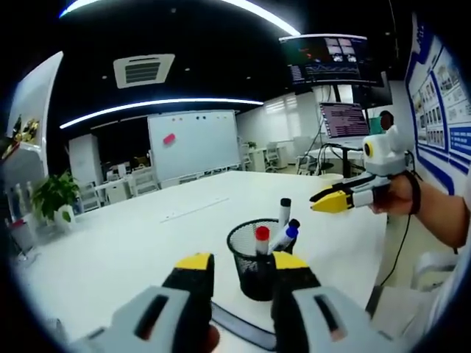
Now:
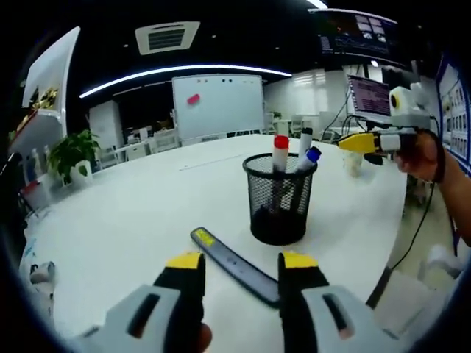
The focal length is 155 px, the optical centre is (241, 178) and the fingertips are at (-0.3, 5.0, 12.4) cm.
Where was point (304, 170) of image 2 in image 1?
[285, 246]
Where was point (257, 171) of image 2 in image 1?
[242, 254]
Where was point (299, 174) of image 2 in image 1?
[281, 249]
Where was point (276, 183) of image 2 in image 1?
[260, 261]
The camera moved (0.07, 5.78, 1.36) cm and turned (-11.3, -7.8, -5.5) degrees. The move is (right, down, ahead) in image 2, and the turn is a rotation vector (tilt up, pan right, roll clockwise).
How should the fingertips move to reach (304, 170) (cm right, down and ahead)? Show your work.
In image 1: (285, 246)
Lens distortion: too large to triangulate
Estimated depth ≈ 14.2 cm
Right of the camera ≈ 6.2 cm
Down from the camera ≈ -0.8 cm
Offset = (right, down, depth) - fingertips = (6.2, -0.8, 14.2) - (-0.3, 5.0, 12.4) = (6.5, -5.8, 1.8) cm
Between the fingers? no
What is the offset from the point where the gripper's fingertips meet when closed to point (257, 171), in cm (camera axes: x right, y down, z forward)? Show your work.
In image 1: (242, 254)
Lens distortion: too large to triangulate
Estimated depth ≈ 15.1 cm
Right of the camera = (x - centre x) × depth / focal length = (257 - 241) × 15.1 / 155 = 1.6 cm
Down from the camera = (y - centre y) × depth / focal length = (171 - 178) × 15.1 / 155 = -0.7 cm
Offset = (right, down, depth) - fingertips = (1.6, -0.7, 15.1) - (-0.3, 5.0, 12.4) = (1.9, -5.7, 2.7) cm
Between the fingers? no
